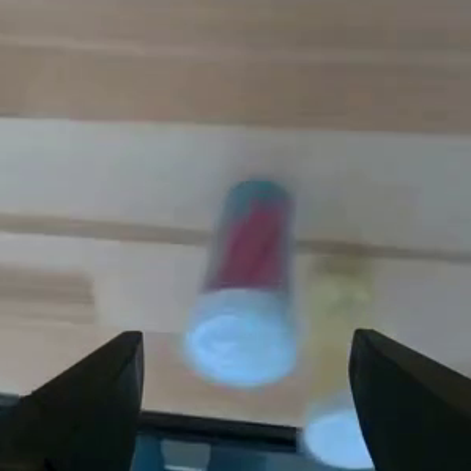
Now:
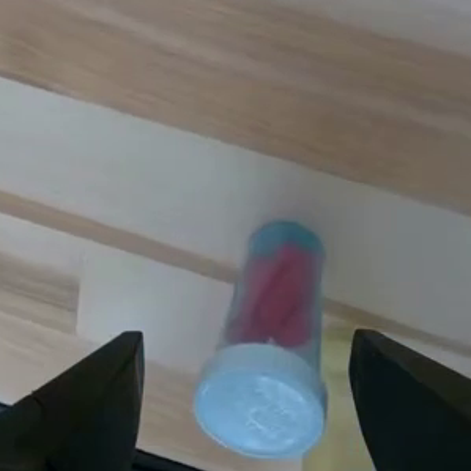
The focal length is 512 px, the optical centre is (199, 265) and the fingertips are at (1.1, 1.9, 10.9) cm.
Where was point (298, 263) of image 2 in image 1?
[264, 214]
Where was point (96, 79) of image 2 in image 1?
[55, 97]
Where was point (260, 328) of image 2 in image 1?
[234, 277]
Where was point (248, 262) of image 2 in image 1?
[221, 222]
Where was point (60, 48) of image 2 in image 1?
[16, 78]
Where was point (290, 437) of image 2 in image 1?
[273, 364]
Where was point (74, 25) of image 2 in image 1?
[22, 58]
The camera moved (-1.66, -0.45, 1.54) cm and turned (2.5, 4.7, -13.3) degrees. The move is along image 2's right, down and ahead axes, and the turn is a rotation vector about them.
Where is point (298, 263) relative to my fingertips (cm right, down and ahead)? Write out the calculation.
In image 1: (264, 214)
Lens distortion: small
Corrected for the turn = (264, 214) rotated by (-2.5, -4.7, 13.3) degrees = (229, 248)
Parallax in x = 229 - 298 = -69 px
Pixels from centre = 229 - 199 = 30 px
Depth = (focal length * move right - pixels from centre * move ahead) / parallax = (512 * (-1.66) - 30 * 1.54) / (-69) = (-849.92 - 46.2) / (-69) = -896.12 / (-69) = 13.0 cm
Right of the camera = (x - centre x) * depth / focal length = (298 - 199) * 13.0 / 512 = 2.5 cm
Down from the camera = (y - centre y) * depth / focal length = (263 - 265) * 13.0 / 512 = -0.1 cm
From the fingertips = (right, down, depth) - fingertips = (2.5, -0.1, 13.0) - (1.1, 1.9, 10.9) = (1.4, -2.0, 2.1) cm
Between the fingers? no
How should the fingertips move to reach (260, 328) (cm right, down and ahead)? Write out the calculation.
In image 1: (234, 277)
Lens distortion: small
Corrected for the turn = (234, 277) rotated by (-2.5, -4.7, 13.3) degrees = (186, 302)
Parallax in x = 186 - 260 = -74 px
Pixels from centre = 186 - 199 = -13 px
Depth = (focal length * move right - pixels from centre * move ahead) / parallax = (512 * (-1.66) - (-13) * 1.54) / (-74) = (-849.92 - (-20.02)) / (-74) = -829.9 / (-74) = 11.2 cm
Right of the camera = (x - centre x) * depth / focal length = (260 - 199) * 11.2 / 512 = 1.3 cm
Down from the camera = (y - centre y) * depth / focal length = (328 - 265) * 11.2 / 512 = 1.4 cm
From the fingertips = (right, down, depth) - fingertips = (1.3, 1.4, 11.2) - (1.1, 1.9, 10.9) = (0.2, -0.5, 0.3) cm
Between the fingers? yes
